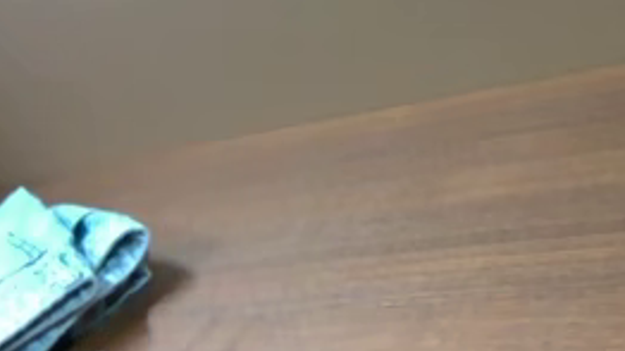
I want the one farther from the camera, pixel 175,323 or pixel 170,70.
pixel 170,70
From this vantage point, how far off is pixel 130,72 (centimetres)?
86.4
From this vantage point, how far off is pixel 619,323 (centimetres)?
35.7
